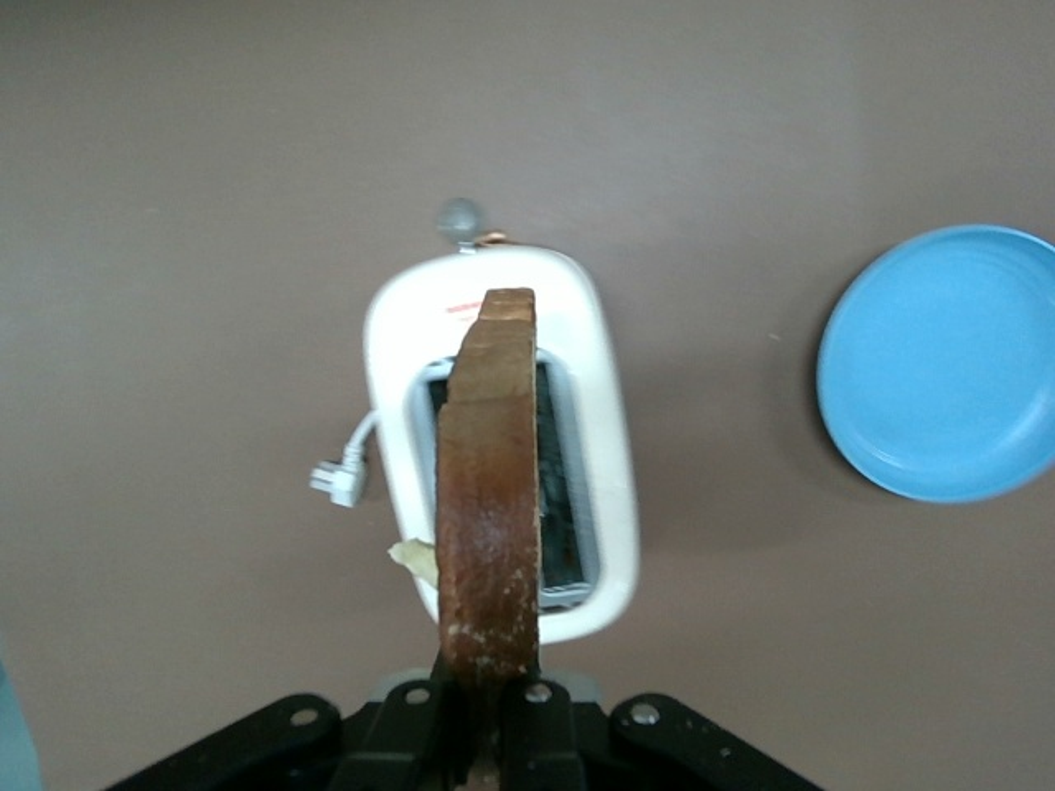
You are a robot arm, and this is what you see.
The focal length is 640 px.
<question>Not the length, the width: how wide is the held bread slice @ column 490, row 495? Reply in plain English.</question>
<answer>About 20 millimeters, judging by the image.</answer>
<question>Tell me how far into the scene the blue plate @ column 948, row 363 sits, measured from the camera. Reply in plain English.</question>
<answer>Roughly 470 millimeters.</answer>
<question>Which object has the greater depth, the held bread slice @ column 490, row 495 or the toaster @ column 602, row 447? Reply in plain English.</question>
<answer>Looks like the toaster.</answer>
